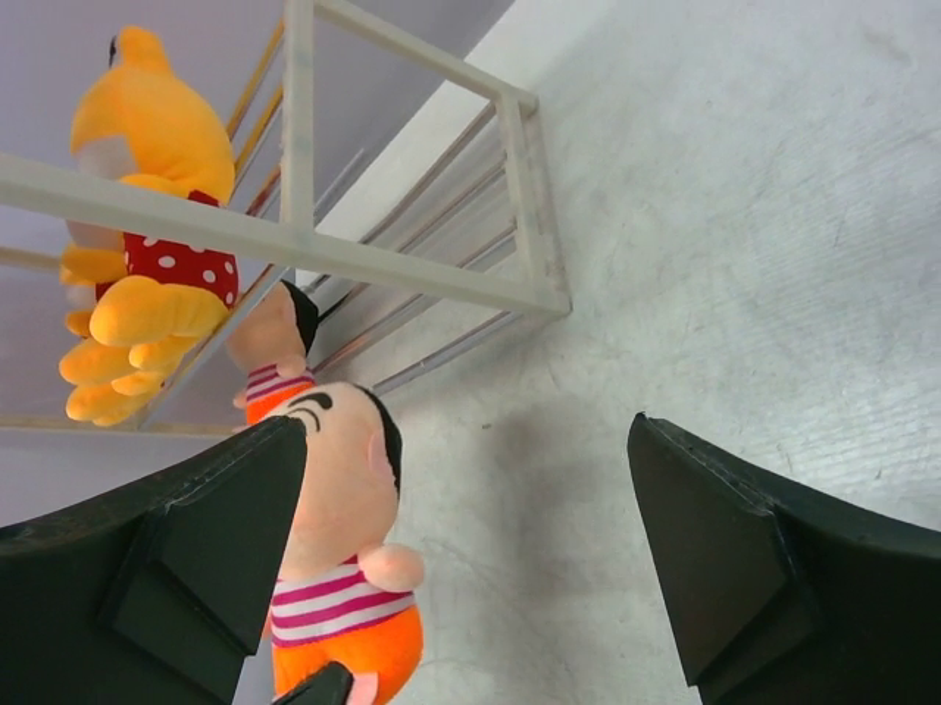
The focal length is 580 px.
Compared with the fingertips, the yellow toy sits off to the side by 7.3 in to the left.
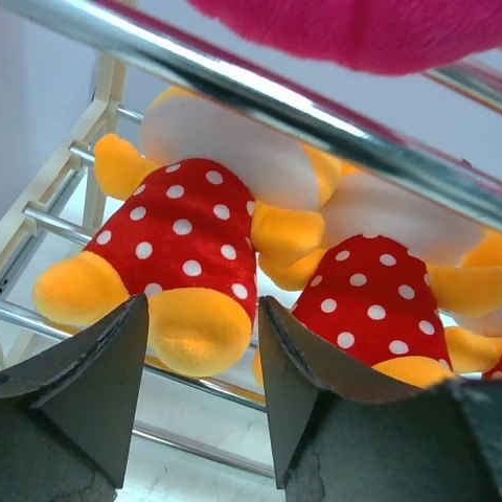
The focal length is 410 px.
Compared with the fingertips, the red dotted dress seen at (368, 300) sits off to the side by 3.1 in to the right.
